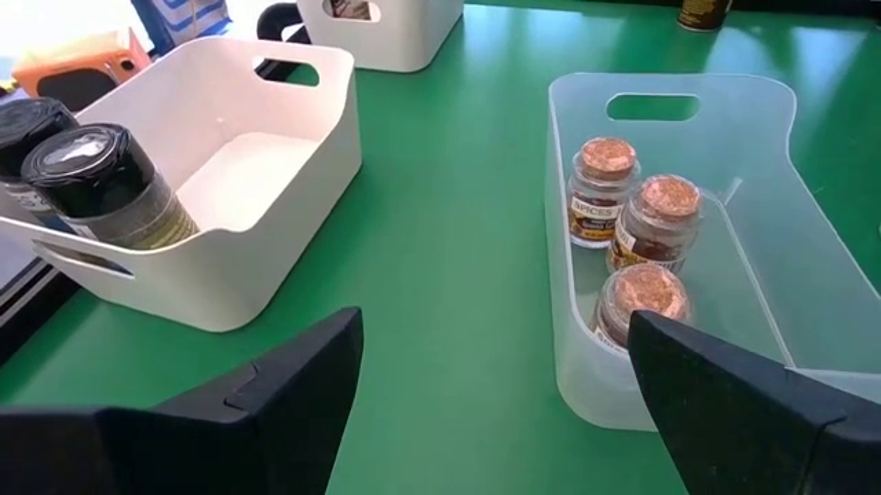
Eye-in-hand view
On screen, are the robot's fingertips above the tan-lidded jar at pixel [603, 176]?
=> no
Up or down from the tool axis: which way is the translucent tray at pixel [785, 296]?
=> down
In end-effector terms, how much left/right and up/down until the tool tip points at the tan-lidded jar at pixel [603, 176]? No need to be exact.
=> 0.08m right, 0.01m up
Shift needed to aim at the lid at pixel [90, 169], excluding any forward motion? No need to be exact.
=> 0.16m left, 0.02m up
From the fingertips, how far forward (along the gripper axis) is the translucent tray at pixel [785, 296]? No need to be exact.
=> 0.12m
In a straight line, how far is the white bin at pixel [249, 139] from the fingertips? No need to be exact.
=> 0.34m
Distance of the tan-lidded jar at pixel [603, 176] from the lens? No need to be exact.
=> 0.24m
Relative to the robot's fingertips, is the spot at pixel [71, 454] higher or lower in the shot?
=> lower
